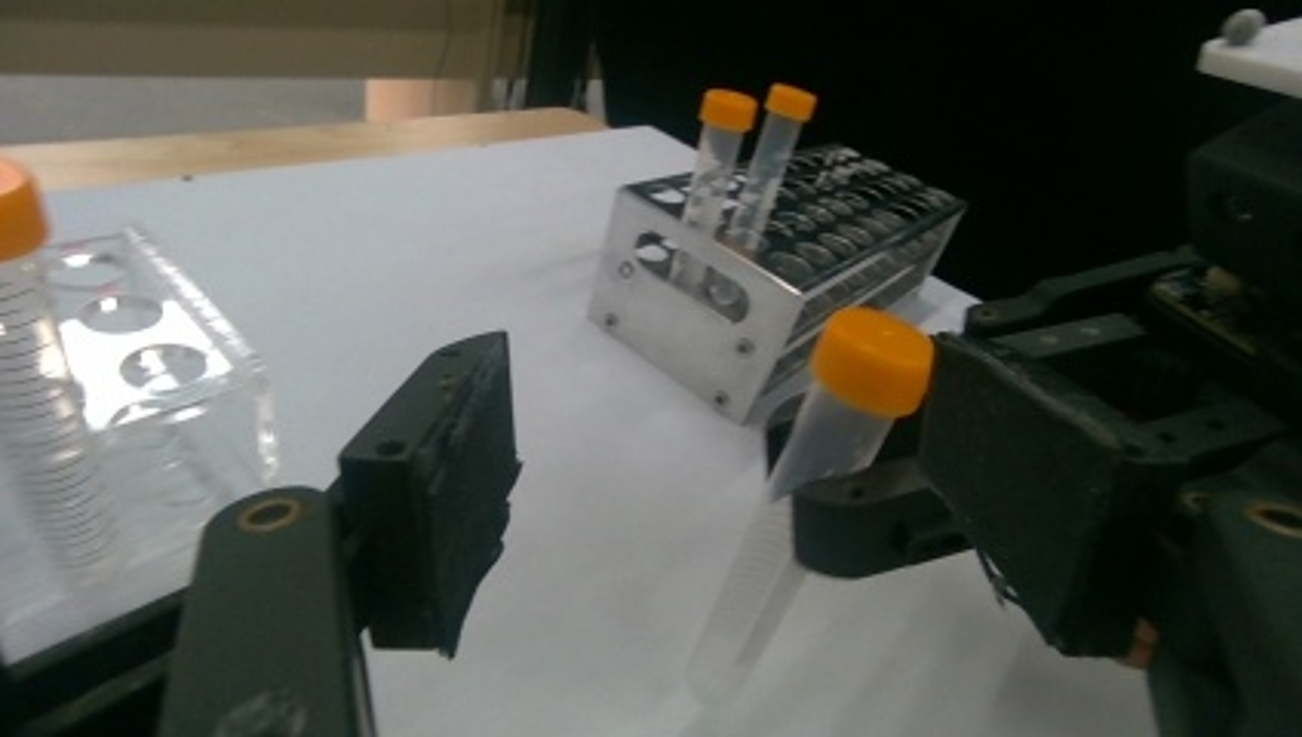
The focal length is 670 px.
Q1. The orange cap at pixel [870, 363]: how wide?
A1. Approximately 2.0 cm.

Q2. how far away is the orange cap at pixel [870, 363] from the camera in this shot
A2. Somewhere near 11.4 cm.

